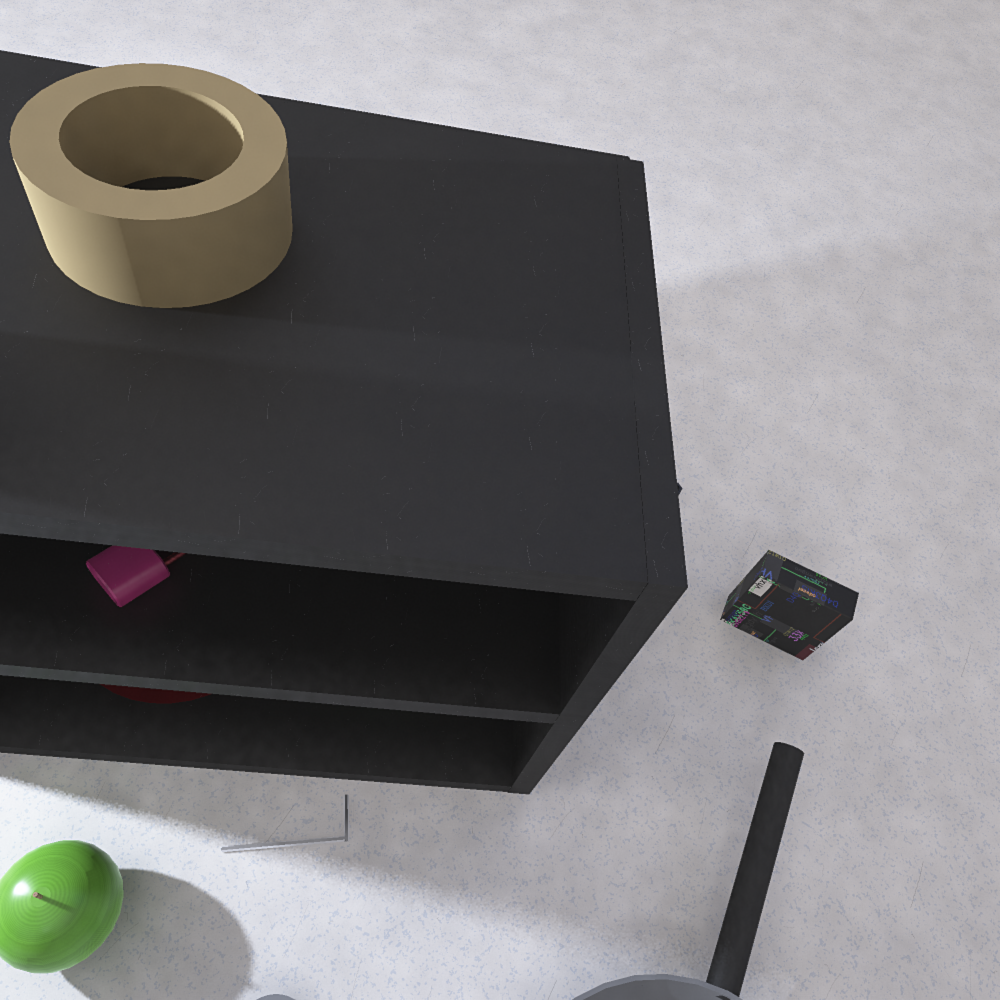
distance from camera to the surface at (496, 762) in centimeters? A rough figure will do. Approximately 60 centimeters.
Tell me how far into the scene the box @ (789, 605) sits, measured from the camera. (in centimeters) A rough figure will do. Approximately 66 centimeters.
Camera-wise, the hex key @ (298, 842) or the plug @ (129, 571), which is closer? The plug.
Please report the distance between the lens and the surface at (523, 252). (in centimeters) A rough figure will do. Approximately 43 centimeters.
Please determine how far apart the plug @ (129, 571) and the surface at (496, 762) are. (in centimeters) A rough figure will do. Approximately 30 centimeters.
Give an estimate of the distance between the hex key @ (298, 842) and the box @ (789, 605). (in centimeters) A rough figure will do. Approximately 42 centimeters.
